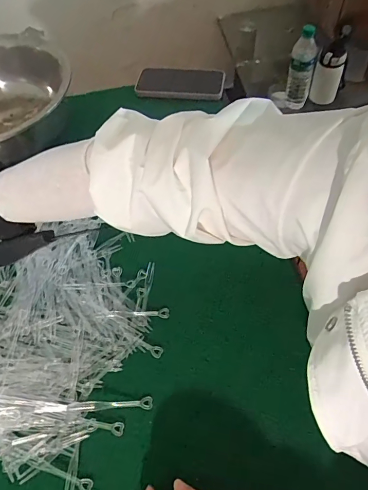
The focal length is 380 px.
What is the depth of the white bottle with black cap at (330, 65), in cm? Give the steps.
Opposite edges: (343, 25), (326, 104)
Real span ~ 23.3 cm
Span in the image = sqrt((343 - 326)**2 + (104 - 25)**2) = 81 px
Depth = focal length * real span / span in the image = 380 * 23.3 / 81 = 109.3 cm
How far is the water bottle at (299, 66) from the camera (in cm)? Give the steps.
Opposite edges: (310, 24), (291, 108)
Real span ~ 24.6 cm
Span in the image = sqrt((310 - 291)**2 + (108 - 24)**2) = 86 px
Depth = focal length * real span / span in the image = 380 * 24.6 / 86 = 108.7 cm
